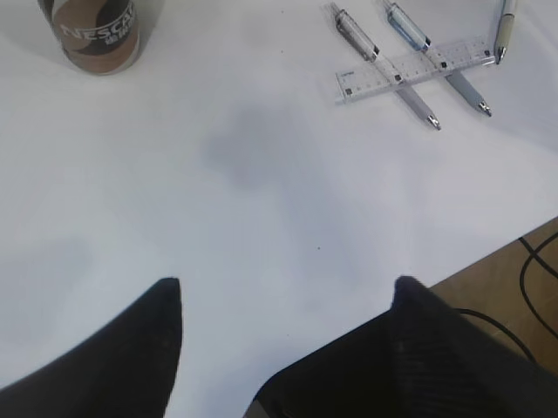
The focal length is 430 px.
Is the ruler located at column 369, row 80 positioned to the left or right of the gripper in this frame? right
Which direction along the image's vertical axis must the gripper shift to point at the bottle located at column 96, row 30? up
Side offset from my fingertips to the bottle located at column 96, row 30 in centimetres? Leave out the unit. Positive means right. -12.0
Would a 64 cm advance of the TCP along its approach vector fall short of the ruler located at column 369, row 80? (Y/N) N
